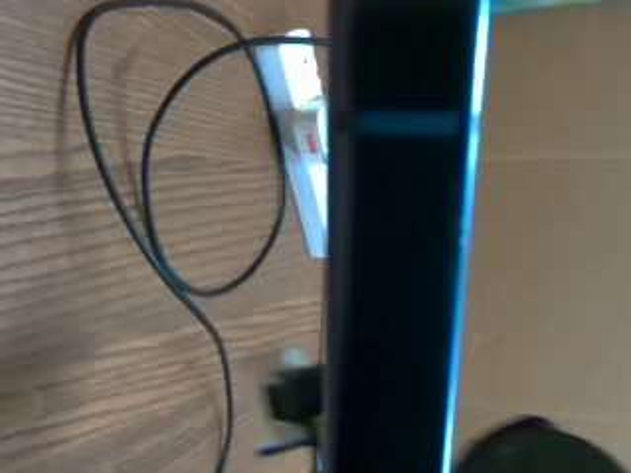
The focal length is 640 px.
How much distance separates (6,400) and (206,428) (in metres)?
0.176

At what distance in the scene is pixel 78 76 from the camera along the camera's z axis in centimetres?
36.6

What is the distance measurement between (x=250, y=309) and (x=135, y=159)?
0.552ft

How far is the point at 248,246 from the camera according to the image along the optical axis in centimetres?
52.1

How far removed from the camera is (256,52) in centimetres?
52.9

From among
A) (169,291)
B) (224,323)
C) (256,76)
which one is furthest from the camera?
(256,76)

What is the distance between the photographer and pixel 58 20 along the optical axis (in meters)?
0.356

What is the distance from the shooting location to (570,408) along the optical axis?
0.929 metres

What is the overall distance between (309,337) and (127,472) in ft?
0.828

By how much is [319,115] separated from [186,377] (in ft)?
0.758

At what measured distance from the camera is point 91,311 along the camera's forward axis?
1.228 ft

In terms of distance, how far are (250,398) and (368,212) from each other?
49.6 centimetres

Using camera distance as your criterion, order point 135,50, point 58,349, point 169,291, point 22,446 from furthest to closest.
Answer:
1. point 169,291
2. point 135,50
3. point 58,349
4. point 22,446

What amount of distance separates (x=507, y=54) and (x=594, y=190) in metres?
0.239

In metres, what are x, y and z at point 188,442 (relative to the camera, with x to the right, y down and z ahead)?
(-0.089, 0.146, 0.452)

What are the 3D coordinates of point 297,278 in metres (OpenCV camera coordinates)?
(-0.016, 0.039, 0.597)

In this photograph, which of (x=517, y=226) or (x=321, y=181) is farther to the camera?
(x=517, y=226)

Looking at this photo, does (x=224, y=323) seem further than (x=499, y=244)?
No

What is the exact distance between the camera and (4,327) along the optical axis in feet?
1.060

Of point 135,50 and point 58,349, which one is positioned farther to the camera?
point 135,50

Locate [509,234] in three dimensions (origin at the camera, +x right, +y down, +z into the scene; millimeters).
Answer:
(294, -3, 962)

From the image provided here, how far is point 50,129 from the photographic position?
0.350m

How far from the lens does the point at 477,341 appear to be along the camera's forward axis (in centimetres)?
98.9
